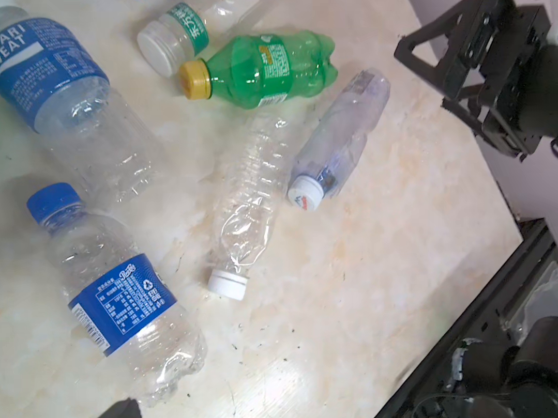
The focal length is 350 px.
Query: is the green bottle at pixel x=266, y=69 left or right of the blue cap at pixel x=59, y=196 in this picture?
(1) left (2) right
Result: (2)
Query: In this photo, which way must the green bottle at pixel x=266, y=69 travel vertically to reach the blue cap at pixel x=59, y=196: up or down?
(1) down (2) up
Result: (1)
